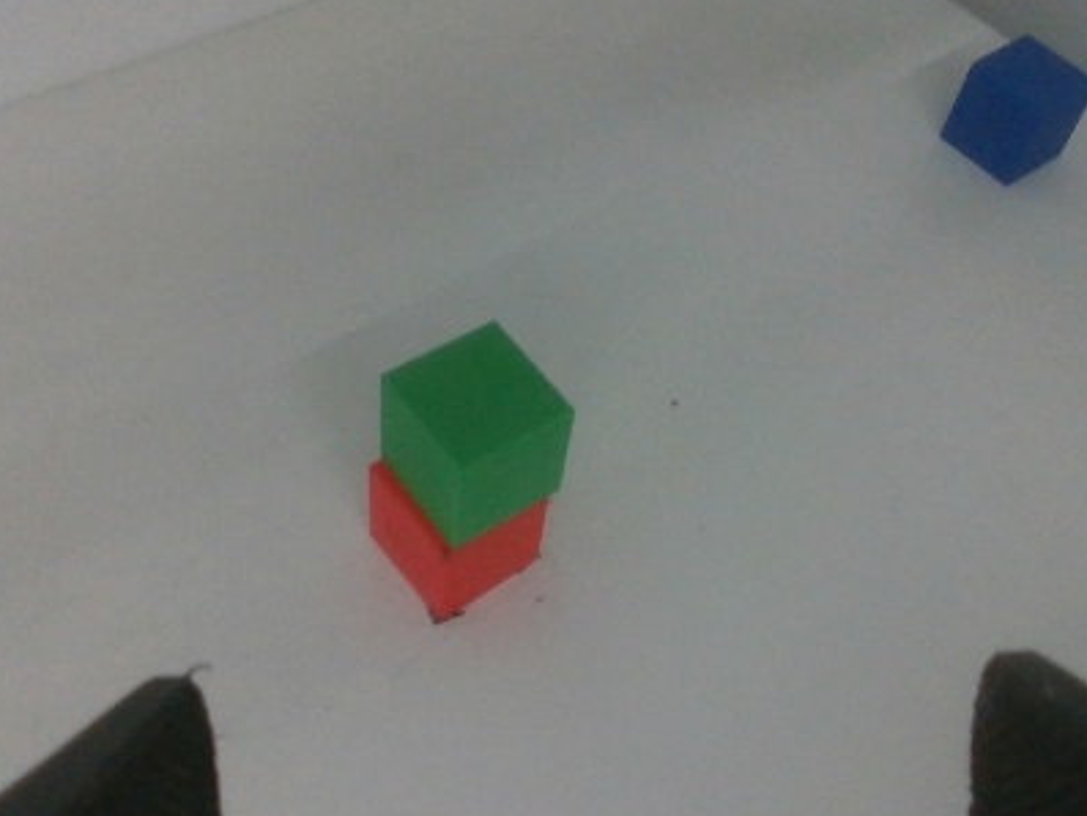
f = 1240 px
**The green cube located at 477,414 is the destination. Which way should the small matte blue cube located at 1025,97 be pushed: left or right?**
Left

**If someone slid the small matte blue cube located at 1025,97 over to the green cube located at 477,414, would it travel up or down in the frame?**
Down

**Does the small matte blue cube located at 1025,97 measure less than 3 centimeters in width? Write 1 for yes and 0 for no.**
0

